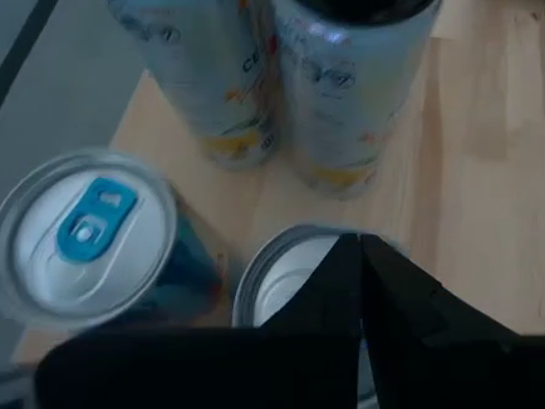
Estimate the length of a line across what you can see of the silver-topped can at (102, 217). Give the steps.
True size ~ 5.1 cm
Edge pixels: (98, 149), (108, 320)
Size in pixels = sqrt((108 - 98)**2 + (320 - 149)**2) = 171 px
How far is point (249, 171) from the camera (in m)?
0.261
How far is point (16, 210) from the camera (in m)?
0.115
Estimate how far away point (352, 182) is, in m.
0.231
